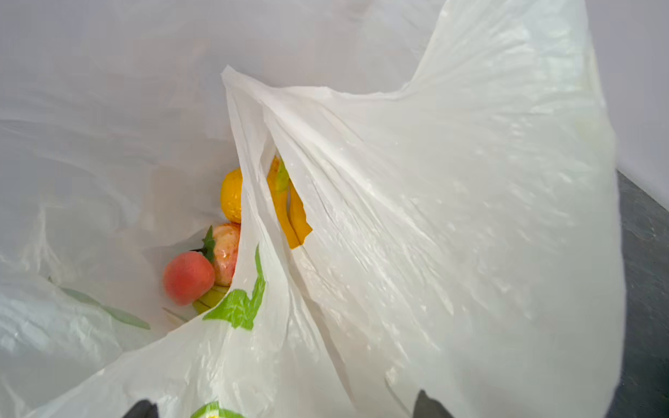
range delta the spot at (310, 8) minus the spot at (555, 86) ... 3.4 inches.
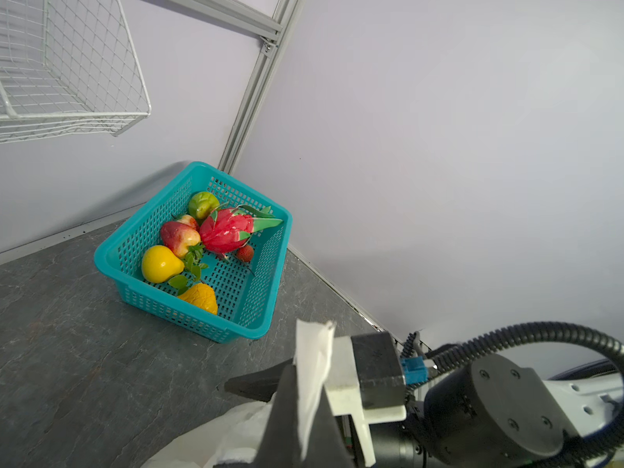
range delta the spot at (351, 310) minus the spot at (579, 100) ... 8.5 inches.
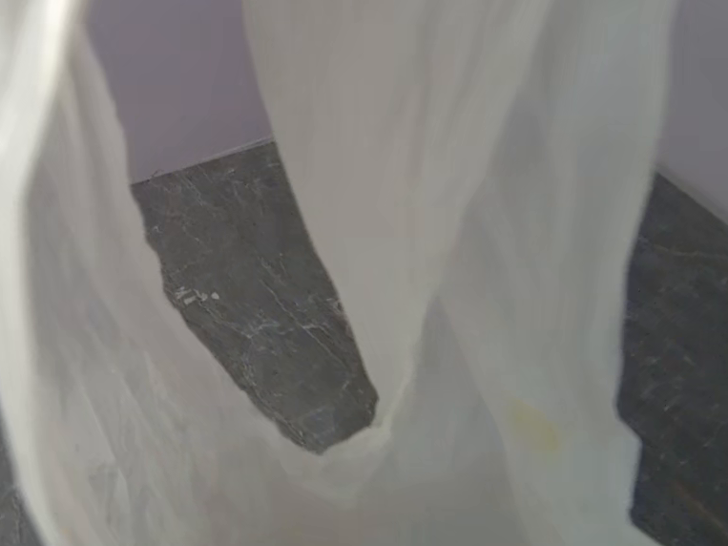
range delta the spot at (698, 304) minus the spot at (693, 523) ... 4.5 inches.
